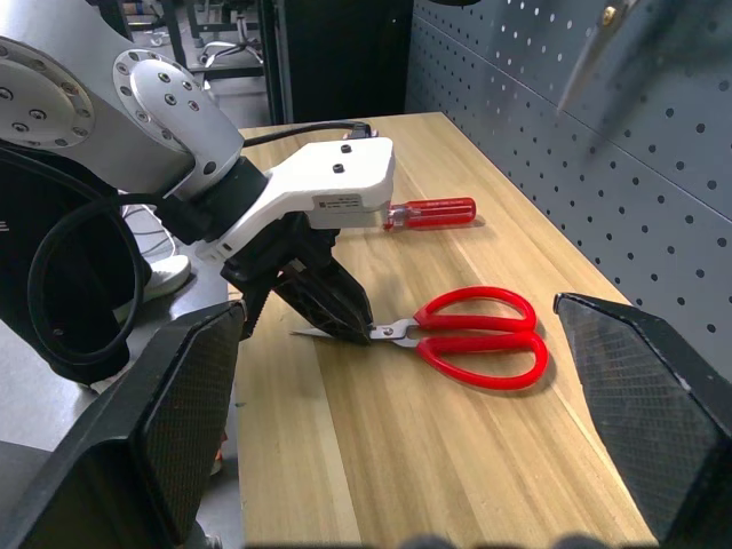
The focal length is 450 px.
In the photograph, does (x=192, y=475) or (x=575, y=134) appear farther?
(x=575, y=134)

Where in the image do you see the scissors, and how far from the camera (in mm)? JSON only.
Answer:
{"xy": [476, 335], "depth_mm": 307}

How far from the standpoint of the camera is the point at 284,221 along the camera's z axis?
0.23m

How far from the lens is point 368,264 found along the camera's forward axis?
0.37 metres

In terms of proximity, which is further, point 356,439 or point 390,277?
point 390,277

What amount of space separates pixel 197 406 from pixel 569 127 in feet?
1.25

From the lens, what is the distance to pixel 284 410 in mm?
262

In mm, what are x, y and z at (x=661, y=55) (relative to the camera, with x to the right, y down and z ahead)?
(187, -139, 275)

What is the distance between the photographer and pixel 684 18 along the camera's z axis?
0.26 meters

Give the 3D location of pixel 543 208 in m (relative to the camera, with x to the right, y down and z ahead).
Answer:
(0.171, -0.065, 0.419)

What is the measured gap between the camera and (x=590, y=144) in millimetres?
347

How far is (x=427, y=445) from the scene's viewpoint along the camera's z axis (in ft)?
0.81

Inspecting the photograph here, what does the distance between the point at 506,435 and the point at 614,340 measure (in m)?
0.19

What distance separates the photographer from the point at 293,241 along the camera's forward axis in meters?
0.24

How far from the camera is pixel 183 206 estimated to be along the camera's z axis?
222mm

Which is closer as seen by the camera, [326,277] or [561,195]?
[326,277]

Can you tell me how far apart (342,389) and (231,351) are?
0.614ft

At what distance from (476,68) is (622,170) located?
9.77 inches
